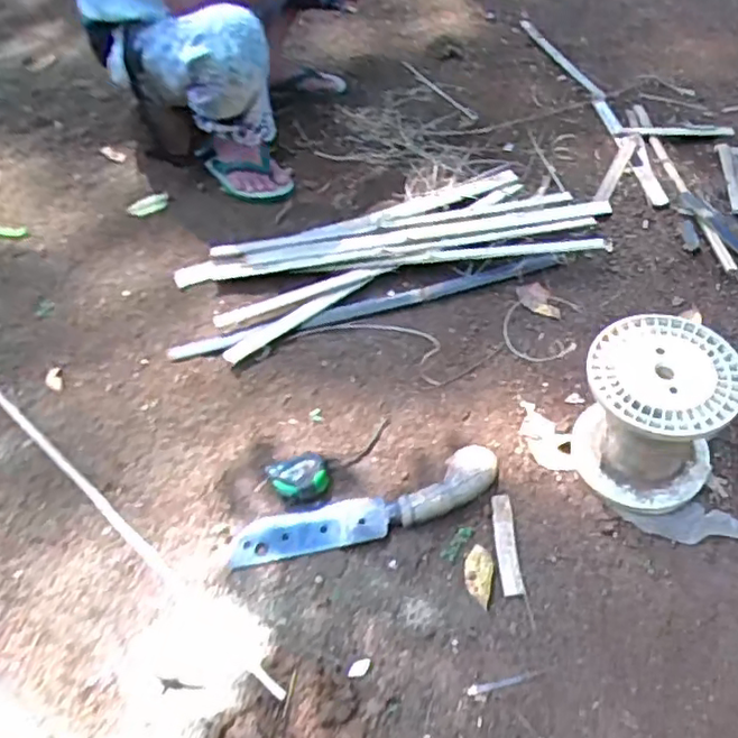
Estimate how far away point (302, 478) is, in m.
1.006
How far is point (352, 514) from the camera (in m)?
0.956
